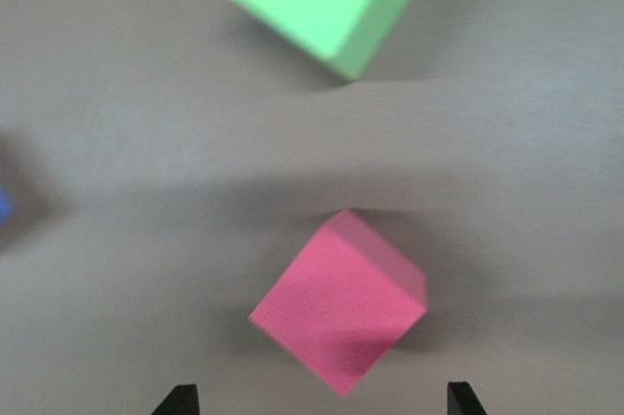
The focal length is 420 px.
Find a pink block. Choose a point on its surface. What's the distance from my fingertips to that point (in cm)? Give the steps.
Where the fingertips would meet: pixel (324, 389), depth ≈ 16.4 cm
Pink block: pixel (351, 294), depth ≈ 19.1 cm
Ahead = object depth - fingertip depth = 19.1 - 16.4 = 2.7 cm
Right of the fingertips ≈ 1.0 cm
Down from the fingertips ≈ -3.3 cm
Straight-line distance = √(ahead² + right² + down²) = √(2.7² + 1.0² + (-3.3)²) = 4.4 cm
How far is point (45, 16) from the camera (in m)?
0.253
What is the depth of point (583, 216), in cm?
22.3
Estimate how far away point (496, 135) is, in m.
0.223
